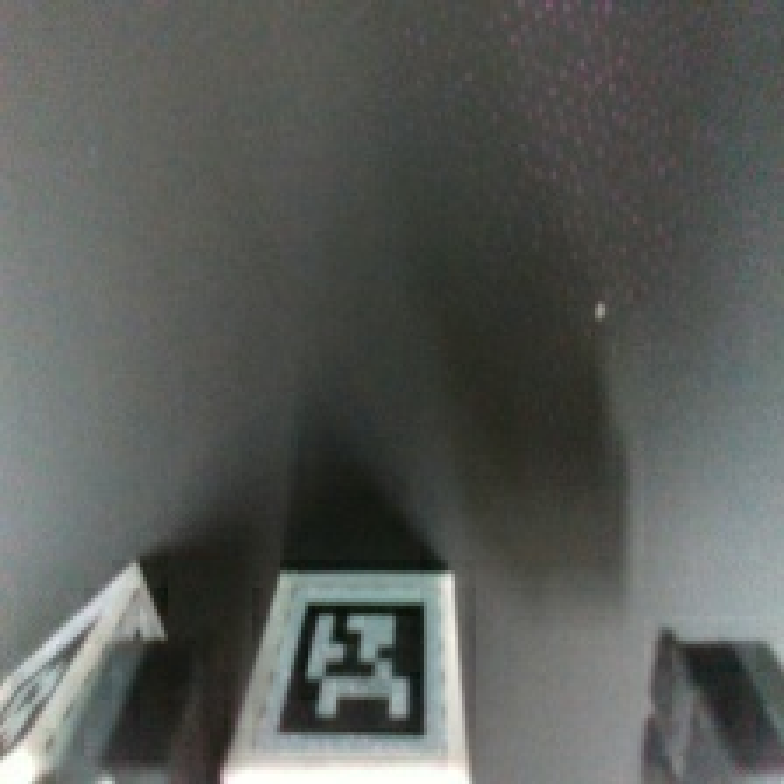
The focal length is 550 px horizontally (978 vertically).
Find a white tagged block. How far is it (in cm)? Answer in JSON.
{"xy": [355, 677], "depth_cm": 7.9}
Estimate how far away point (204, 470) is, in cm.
9.5
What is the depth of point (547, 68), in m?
0.08
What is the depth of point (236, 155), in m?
0.09
